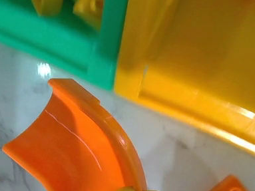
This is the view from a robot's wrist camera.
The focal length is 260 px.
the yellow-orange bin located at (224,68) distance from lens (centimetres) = 17.2
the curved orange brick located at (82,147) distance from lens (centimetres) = 10.6
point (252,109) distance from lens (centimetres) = 12.6
